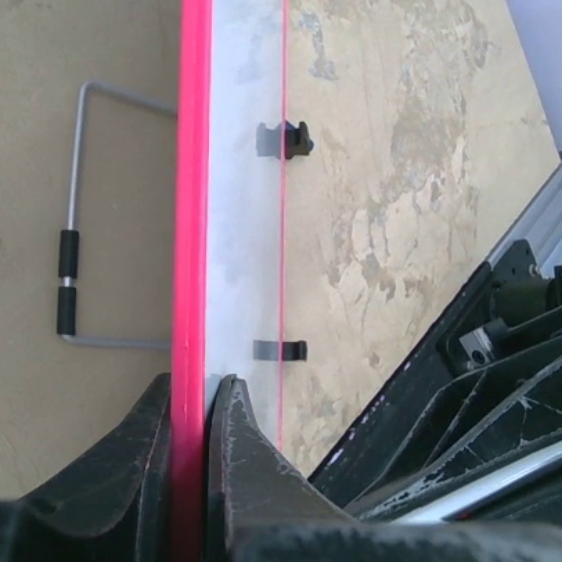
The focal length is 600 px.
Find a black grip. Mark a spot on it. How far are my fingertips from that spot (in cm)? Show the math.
Where the fingertips would meet: pixel (197, 389), depth ~ 14.8 cm
Black grip: pixel (67, 292), depth ~ 33.9 cm
Forward = object depth - fingertip depth = 33.9 - 14.8 = 19.1 cm
Right of the fingertips ~ -8.5 cm
Down from the fingertips ~ -2.4 cm
Distance = sqrt(forward**2 + right**2 + down**2) = sqrt(19.1**2 + (-8.5)**2 + (-2.4)**2) = 21.0 cm
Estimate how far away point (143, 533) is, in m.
0.084
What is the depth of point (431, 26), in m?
0.605
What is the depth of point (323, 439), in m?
0.460
